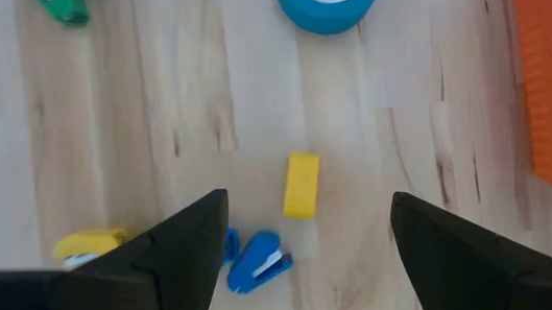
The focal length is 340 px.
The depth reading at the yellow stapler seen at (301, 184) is 190 millimetres.
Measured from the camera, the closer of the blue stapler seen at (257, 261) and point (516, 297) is point (516, 297).
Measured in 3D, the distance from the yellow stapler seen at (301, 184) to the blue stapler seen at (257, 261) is 51 millimetres.
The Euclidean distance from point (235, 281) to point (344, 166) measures 93 millimetres.
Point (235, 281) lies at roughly 195 millimetres from the camera.
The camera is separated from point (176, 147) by 211 millimetres.
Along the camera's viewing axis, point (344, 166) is 209 millimetres out.
